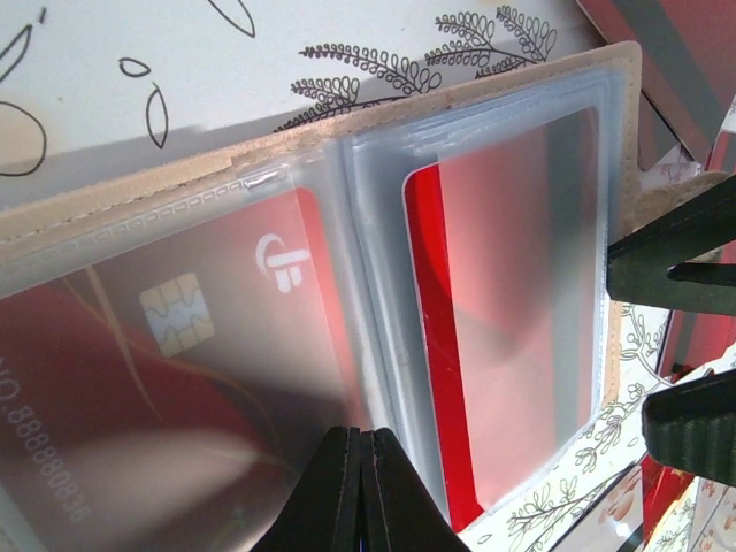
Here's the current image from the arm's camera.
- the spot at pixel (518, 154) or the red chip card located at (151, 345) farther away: spot at pixel (518, 154)
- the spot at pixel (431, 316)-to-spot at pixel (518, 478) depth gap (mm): 32
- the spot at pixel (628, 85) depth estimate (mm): 116
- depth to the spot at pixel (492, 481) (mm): 118
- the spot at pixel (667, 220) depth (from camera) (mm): 118
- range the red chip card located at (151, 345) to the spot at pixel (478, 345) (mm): 63
